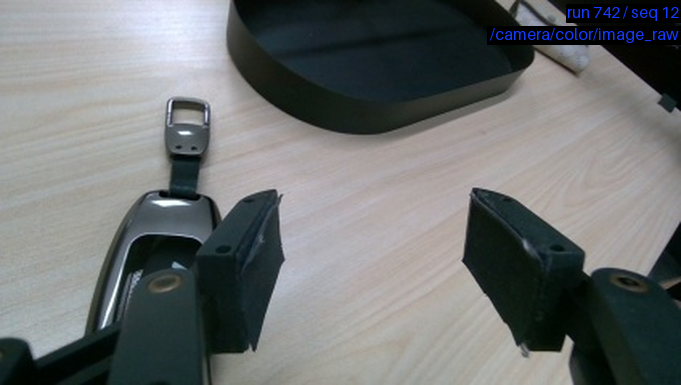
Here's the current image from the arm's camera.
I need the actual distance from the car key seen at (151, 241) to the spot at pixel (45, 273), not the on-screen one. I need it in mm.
40 mm

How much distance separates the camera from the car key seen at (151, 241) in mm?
128 mm

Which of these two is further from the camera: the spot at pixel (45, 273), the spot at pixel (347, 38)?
the spot at pixel (347, 38)

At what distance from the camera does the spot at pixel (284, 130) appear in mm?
203 mm

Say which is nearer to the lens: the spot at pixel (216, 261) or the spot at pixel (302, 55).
the spot at pixel (216, 261)

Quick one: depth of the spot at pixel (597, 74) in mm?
434 mm

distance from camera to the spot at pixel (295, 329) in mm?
146 mm

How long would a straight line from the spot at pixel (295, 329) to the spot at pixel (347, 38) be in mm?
223 mm

